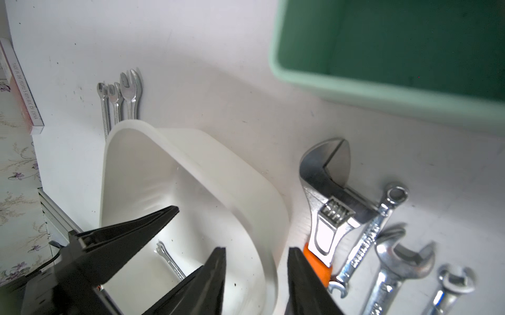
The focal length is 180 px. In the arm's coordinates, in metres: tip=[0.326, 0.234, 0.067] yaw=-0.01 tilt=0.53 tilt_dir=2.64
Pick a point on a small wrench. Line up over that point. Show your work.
Small wrench: pixel (458, 284)
Where the gripper would land: (285, 207)
Offset right in the image ≈ 0.107 m
Offset up in the image ≈ -0.022 m
Image right, in the arm's axes = (cos(yaw), sin(yaw)) = (cos(-0.01), sin(-0.01)) = (1.000, -0.010)
Image up, in the arm's axes = (-sin(yaw), cos(yaw)) = (0.010, 1.000)
Move = offset right * image right + offset up * image up = 0.107 * (1.000, -0.010) + (-0.022) * (0.010, 1.000) = (0.107, -0.023) m
Target = tip + move = (0.326, 0.234) + (0.107, -0.023) = (0.433, 0.211) m
Distance to move = sqrt(0.107^2 + (-0.023)^2) = 0.109 m
Lined up already (within 0.02 m)? 0.109 >= 0.02, so no
